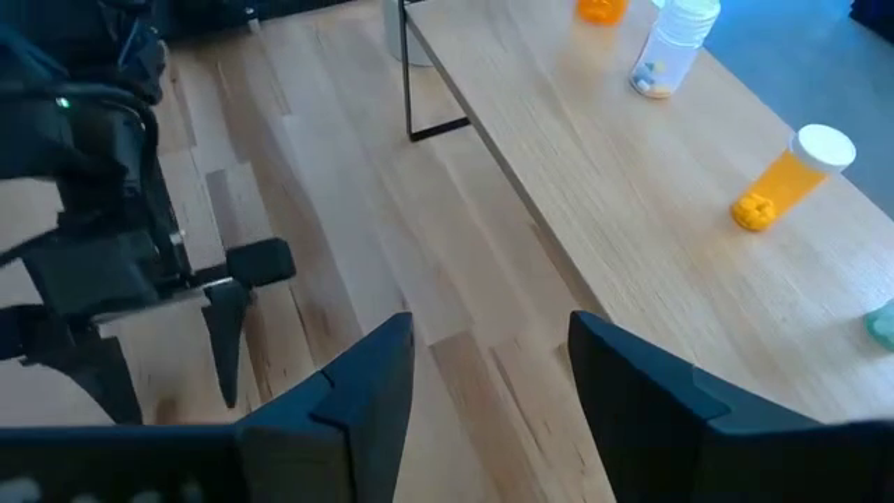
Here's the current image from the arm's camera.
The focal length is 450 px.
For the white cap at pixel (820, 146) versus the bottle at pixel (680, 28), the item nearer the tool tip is the white cap.
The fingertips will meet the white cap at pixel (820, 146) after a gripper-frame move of 16.3 cm right, 2.9 cm up and 12.2 cm forward.
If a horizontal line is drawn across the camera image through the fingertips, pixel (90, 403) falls below it.
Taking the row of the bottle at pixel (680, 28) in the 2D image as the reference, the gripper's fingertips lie below it.
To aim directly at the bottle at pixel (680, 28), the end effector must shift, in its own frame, up.
